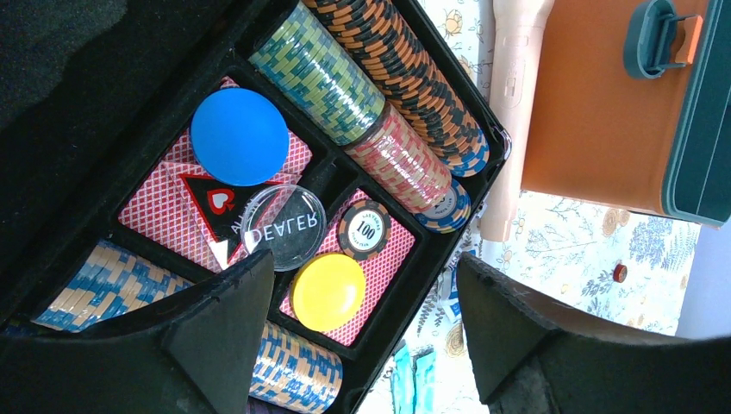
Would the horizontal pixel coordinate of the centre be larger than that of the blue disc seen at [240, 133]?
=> yes
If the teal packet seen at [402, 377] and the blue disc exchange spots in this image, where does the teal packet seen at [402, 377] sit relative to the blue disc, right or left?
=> left
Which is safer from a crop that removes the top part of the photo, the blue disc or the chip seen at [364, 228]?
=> the chip
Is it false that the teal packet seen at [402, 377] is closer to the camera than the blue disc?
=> yes
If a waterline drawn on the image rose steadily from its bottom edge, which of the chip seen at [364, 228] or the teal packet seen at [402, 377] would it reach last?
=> the chip
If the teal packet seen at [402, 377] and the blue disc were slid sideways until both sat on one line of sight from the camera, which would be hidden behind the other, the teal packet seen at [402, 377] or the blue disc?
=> the teal packet
